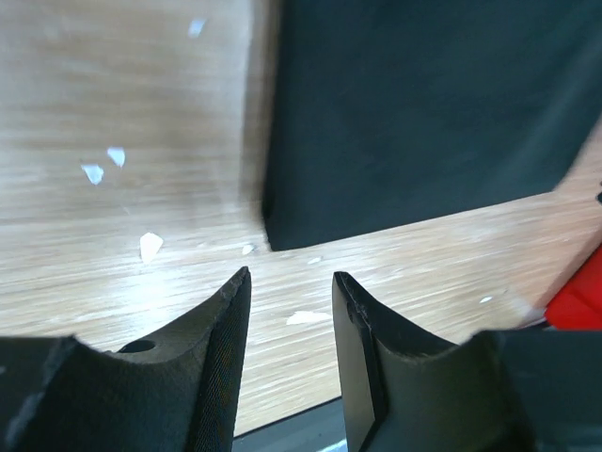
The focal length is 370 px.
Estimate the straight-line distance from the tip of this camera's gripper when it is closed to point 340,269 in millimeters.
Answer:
89

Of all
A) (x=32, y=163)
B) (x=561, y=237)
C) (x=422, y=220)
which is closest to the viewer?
(x=32, y=163)

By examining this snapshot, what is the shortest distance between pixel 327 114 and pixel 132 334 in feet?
0.475

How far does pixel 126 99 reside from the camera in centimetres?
12.1

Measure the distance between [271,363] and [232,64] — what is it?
0.205 m

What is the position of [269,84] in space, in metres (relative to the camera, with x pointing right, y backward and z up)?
(-0.012, -0.140, 0.054)

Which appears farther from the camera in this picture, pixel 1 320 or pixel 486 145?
pixel 486 145

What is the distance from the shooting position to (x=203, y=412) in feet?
0.229

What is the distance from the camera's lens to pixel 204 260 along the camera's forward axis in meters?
0.179

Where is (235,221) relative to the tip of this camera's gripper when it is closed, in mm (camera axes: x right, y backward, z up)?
(-28, -24, 21)

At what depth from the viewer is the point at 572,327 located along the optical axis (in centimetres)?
46.5

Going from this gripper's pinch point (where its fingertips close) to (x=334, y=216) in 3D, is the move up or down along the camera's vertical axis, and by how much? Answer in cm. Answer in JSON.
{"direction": "up", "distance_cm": 2.4}

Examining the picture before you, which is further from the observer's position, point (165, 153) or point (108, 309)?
point (108, 309)

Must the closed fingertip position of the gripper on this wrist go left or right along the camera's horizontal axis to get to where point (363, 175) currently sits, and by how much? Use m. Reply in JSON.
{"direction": "right", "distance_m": 0.034}

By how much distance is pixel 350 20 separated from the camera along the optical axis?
13.6 centimetres

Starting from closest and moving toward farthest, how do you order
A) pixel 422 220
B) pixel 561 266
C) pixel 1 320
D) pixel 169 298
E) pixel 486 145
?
1. pixel 1 320
2. pixel 169 298
3. pixel 486 145
4. pixel 422 220
5. pixel 561 266

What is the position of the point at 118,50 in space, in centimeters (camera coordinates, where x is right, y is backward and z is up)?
(-5.6, -11.2, 5.4)

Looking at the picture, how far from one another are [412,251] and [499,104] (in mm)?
107

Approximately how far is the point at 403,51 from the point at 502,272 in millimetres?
281

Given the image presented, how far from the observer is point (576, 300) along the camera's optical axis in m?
0.461

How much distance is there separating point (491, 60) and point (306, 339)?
0.205 meters

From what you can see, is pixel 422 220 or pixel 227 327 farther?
pixel 422 220

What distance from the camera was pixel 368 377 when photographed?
0.074m

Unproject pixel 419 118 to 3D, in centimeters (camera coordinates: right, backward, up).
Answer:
(5.8, -18.1, 5.4)

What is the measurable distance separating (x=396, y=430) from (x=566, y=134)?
0.256 m

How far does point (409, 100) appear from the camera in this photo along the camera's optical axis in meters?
0.172

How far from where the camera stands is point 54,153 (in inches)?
4.78
